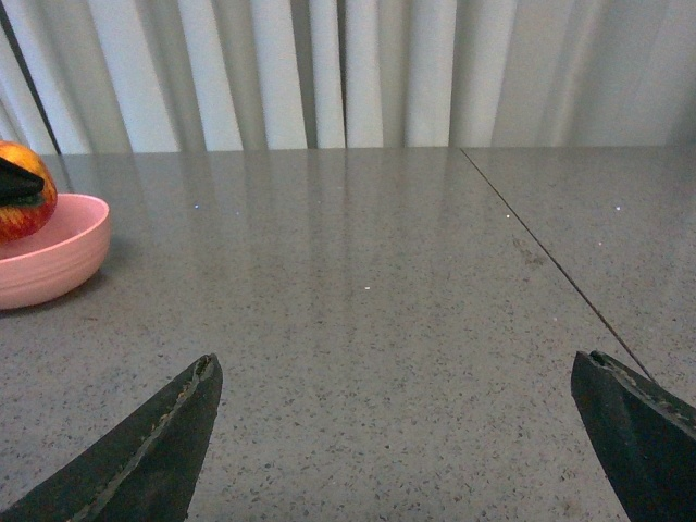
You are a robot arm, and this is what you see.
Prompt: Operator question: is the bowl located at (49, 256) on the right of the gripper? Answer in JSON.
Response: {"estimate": false}

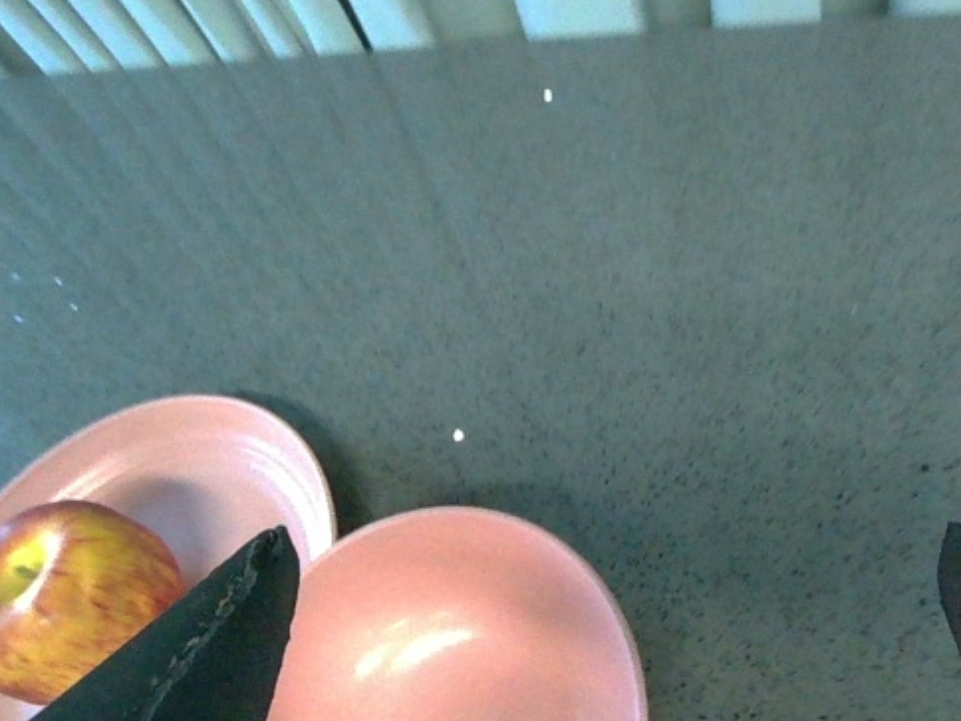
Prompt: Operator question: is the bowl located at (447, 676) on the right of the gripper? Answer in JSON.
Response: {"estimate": false}

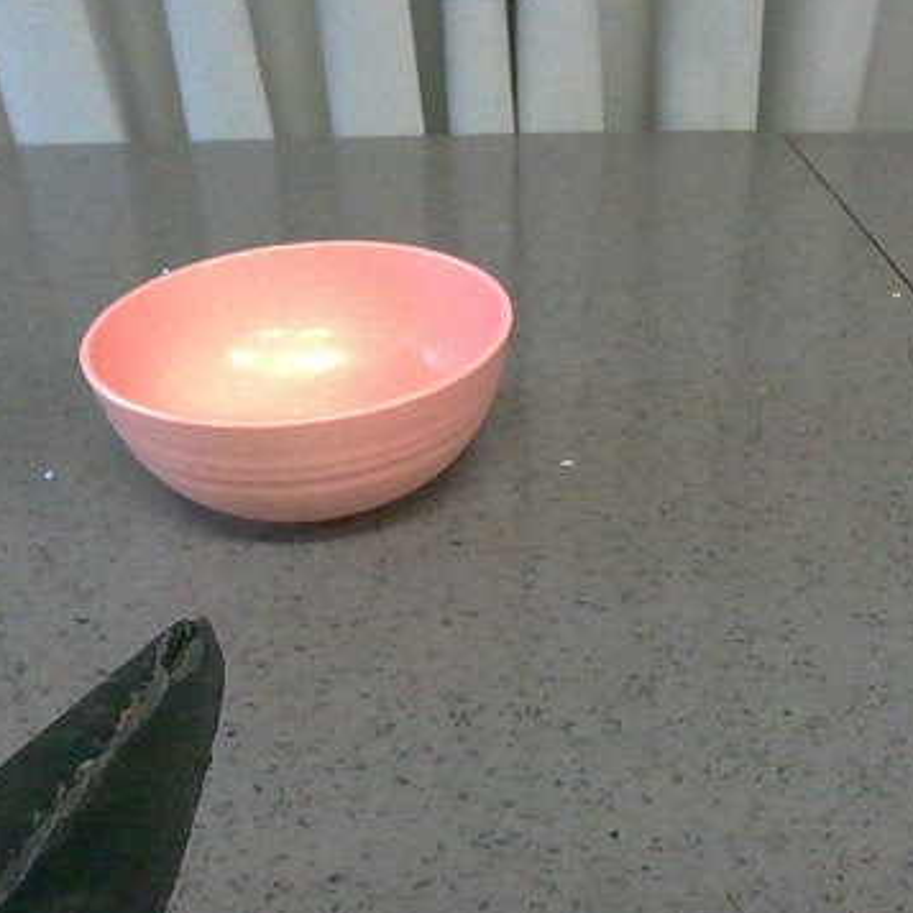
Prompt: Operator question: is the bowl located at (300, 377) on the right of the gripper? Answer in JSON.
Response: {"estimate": false}

